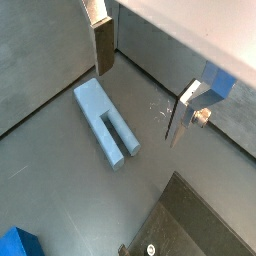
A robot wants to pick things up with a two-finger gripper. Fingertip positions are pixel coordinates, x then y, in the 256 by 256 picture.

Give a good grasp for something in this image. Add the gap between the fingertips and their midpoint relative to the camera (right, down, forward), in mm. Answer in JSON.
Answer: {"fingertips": [[85, 133], [120, 109]], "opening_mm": 74, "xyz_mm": [-39, -11, 290]}

